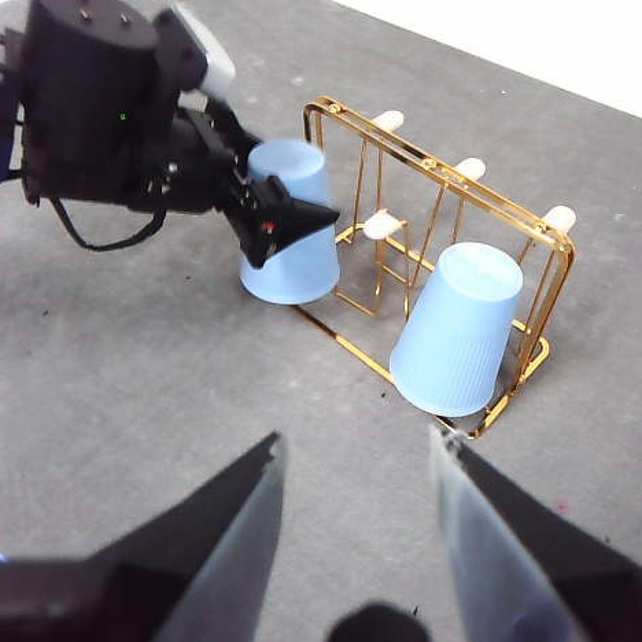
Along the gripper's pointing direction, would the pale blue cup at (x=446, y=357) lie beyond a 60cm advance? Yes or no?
no
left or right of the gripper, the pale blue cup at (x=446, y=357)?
In the photo, the pale blue cup at (x=446, y=357) is found to the right of the gripper.
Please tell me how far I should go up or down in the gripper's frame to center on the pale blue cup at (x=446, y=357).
In gripper coordinates, the vertical correction needed to align with the pale blue cup at (x=446, y=357) is 9.6cm down.
